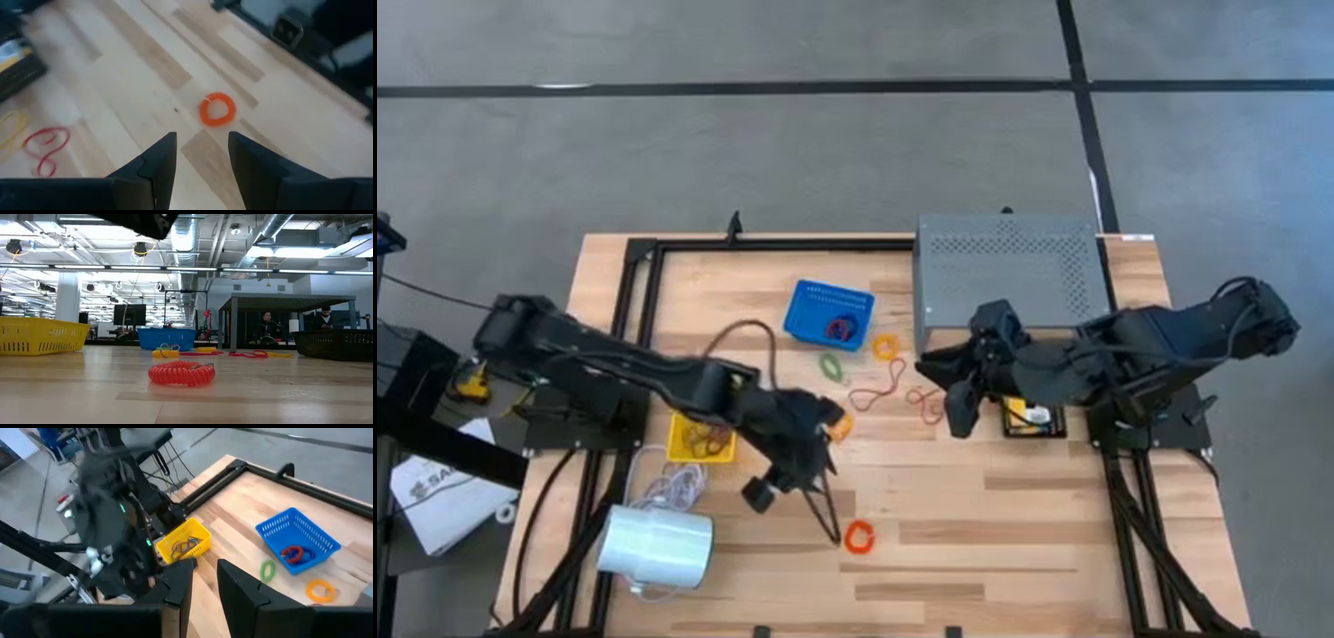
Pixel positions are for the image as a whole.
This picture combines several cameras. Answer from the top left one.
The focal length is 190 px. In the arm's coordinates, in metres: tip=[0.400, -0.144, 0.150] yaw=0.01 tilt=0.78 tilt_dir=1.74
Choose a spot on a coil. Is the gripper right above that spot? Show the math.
Coil: at (217, 109)
Spot straight below the gripper: (214, 168)
Gap right in the image: about 0.008 m
Gap up in the image: about 0.086 m
Image right, in the arm's axes = (cos(yaw), sin(yaw)) = (cos(0.01), sin(0.01)) = (1.000, 0.010)
Image up, in the arm's axes = (-sin(yaw), cos(yaw)) = (-0.010, 1.000)
Move = gap right * image right + gap up * image up = 0.008 * (1.000, 0.010) + 0.086 * (-0.010, 1.000) = (0.007, 0.086) m
New position = tip + move = (0.400, -0.144) + (0.007, 0.086) = (0.407, -0.058) m
Length of the move = sqrt(0.007^2 + 0.086^2) = 0.086 m
Lined up (within 0.02 m)? 0.086 >= 0.02, so no
